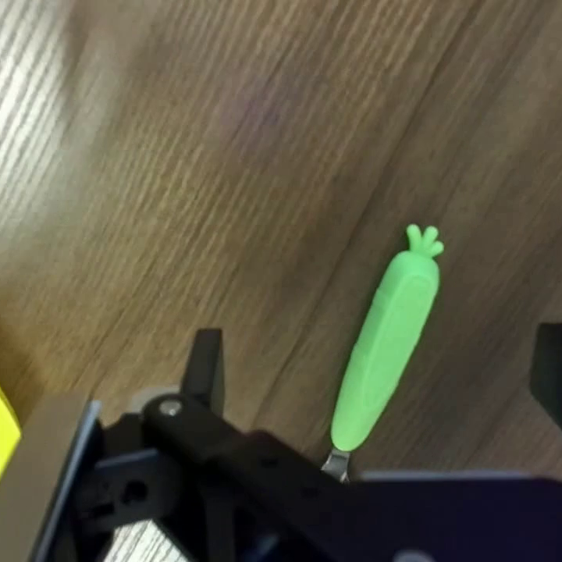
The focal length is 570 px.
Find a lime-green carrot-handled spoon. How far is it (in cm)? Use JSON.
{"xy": [408, 287], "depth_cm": 20.9}
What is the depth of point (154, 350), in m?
0.223
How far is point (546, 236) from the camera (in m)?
0.222
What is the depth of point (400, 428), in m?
0.245
